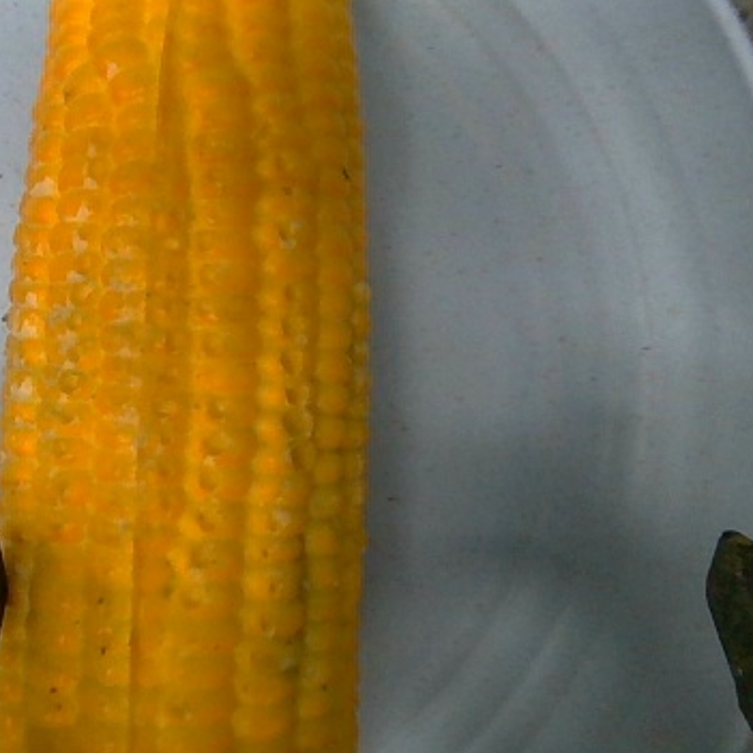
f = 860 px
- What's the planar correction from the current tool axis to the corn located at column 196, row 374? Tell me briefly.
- Approximately 1.6 centimeters left and 2.0 centimeters up.
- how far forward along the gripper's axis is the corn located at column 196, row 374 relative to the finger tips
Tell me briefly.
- Approximately 0.7 centimeters.
